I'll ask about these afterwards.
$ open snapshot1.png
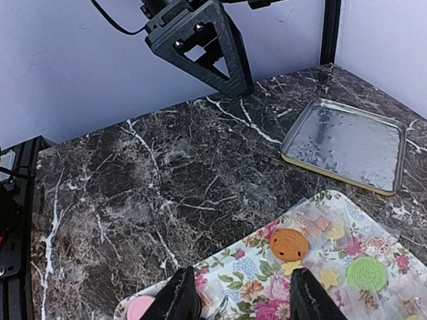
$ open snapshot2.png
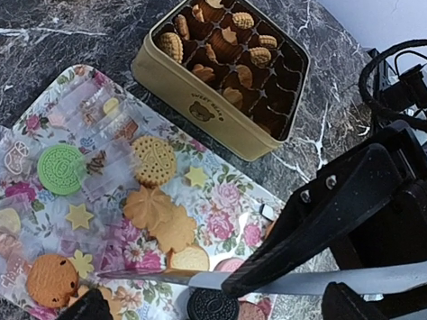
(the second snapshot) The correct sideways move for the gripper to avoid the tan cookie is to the right.
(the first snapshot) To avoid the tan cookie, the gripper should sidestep left.
